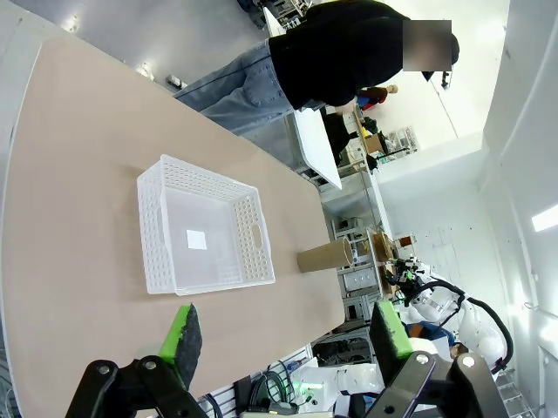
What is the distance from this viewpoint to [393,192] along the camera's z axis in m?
4.751

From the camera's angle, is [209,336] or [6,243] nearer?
[6,243]

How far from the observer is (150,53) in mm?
1866

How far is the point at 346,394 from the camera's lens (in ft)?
3.158

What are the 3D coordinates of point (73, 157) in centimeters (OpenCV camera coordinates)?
(-29.6, -8.1, 38.5)

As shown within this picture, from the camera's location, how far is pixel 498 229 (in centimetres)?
416.0

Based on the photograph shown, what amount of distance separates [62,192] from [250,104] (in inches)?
39.91

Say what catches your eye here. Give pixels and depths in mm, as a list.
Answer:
- cup (324, 256): 938 mm
- basket (205, 226): 617 mm

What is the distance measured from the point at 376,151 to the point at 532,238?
2.561 metres

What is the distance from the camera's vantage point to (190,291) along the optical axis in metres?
0.471

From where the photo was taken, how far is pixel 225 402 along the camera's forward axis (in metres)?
0.679

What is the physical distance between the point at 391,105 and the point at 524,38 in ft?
8.317

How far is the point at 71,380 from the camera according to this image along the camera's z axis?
0.285m

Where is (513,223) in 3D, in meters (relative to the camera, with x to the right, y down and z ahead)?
(3.314, 0.143, 3.569)

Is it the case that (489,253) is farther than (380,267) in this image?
Yes

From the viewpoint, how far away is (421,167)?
4299mm

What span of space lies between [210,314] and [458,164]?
15.400 ft

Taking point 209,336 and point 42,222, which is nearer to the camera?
point 42,222
